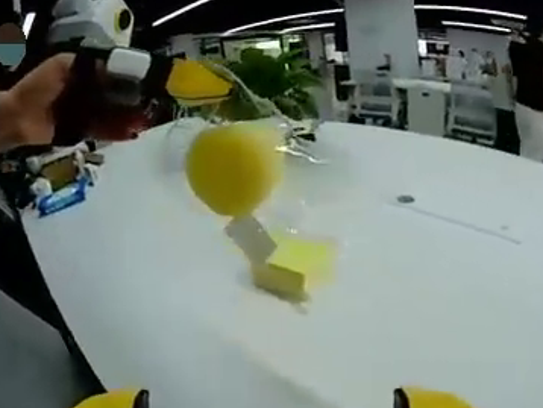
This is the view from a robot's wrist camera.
Q1. is the round yellow sample over 0.1 m wide
A. No
B. Yes
A1. A

Q2. What's the range from the camera to the round yellow sample?
A. 0.110 m
B. 0.238 m
A2. B

Q3. what is distance between the smaller yellow block @ x=301, y=261 and the green plant @ x=284, y=79
A. 0.585 m
B. 3.295 m
C. 1.852 m
D. 1.041 m
A3. A

